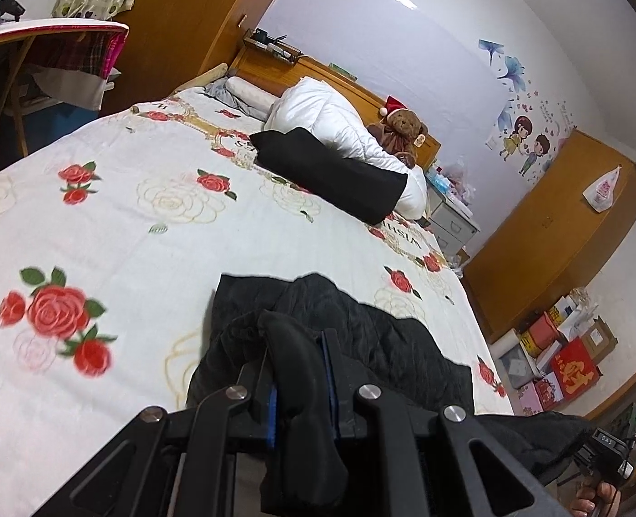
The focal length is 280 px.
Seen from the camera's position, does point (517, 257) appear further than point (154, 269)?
Yes

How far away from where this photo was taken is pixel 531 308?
1.63 meters

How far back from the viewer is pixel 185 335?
0.32m

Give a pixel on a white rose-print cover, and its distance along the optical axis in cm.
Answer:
(146, 225), 42.1 cm

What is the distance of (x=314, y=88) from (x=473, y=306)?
2032mm

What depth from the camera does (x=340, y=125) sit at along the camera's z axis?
1.13 metres

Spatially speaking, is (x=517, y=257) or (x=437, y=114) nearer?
(x=437, y=114)

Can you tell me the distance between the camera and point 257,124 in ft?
4.01

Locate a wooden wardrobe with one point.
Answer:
(551, 243)

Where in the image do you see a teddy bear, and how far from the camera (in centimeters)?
(403, 127), 147.1 centimeters

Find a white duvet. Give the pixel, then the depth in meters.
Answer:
(332, 125), 1.117 meters

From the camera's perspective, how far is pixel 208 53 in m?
1.01

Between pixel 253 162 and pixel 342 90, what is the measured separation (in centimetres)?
104.4

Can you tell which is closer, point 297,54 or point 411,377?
point 411,377

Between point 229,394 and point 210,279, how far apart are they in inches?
15.04

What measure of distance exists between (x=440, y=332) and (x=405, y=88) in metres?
1.60

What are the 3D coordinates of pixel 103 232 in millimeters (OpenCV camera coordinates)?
(-345, -44, 354)

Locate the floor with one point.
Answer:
[607,393]

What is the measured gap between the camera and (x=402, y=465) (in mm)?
44

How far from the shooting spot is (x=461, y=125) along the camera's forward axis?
5.530 ft

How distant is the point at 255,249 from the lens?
544 mm

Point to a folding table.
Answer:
(27, 38)

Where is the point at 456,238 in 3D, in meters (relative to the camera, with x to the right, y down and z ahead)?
(0.919, -0.134, 1.697)
